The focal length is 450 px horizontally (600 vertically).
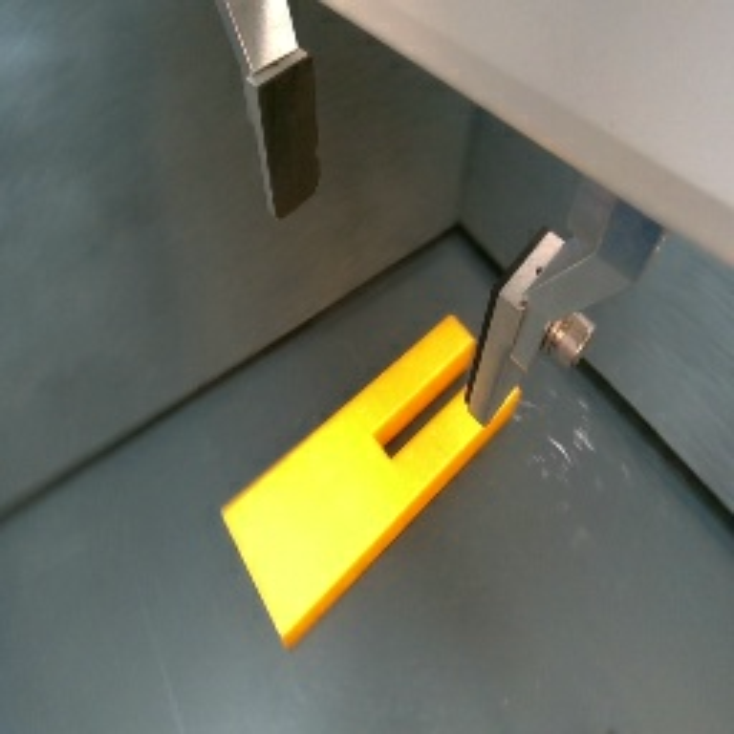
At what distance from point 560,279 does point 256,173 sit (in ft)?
0.637

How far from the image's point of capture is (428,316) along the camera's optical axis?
0.940ft

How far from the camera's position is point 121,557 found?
0.705 ft

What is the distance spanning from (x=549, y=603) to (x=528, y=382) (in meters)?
0.096

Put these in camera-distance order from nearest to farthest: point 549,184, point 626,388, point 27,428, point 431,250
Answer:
point 27,428 < point 626,388 < point 549,184 < point 431,250

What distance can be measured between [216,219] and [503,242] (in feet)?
0.591

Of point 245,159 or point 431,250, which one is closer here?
point 245,159

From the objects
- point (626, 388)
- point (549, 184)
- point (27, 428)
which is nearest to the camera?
point (27, 428)

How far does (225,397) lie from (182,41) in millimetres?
143

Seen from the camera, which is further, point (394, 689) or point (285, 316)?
point (285, 316)

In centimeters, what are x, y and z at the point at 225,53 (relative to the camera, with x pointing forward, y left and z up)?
(23.9, 7.2, 12.7)

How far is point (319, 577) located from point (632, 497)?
0.544 feet

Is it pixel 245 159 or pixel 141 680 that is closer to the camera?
pixel 141 680

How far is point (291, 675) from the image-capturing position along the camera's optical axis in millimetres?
193

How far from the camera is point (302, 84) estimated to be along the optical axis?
0.473 feet

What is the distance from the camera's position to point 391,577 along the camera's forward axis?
0.698ft

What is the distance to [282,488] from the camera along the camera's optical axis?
211 millimetres

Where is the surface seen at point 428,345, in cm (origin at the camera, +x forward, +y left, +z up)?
(24.9, -3.9, 0.9)

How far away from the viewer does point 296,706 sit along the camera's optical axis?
0.188 metres

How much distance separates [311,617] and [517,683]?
9.2 centimetres

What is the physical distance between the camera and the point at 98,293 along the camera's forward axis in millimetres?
225

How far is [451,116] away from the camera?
0.992ft

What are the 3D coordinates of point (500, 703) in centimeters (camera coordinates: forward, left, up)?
(18.9, -6.0, -10.8)
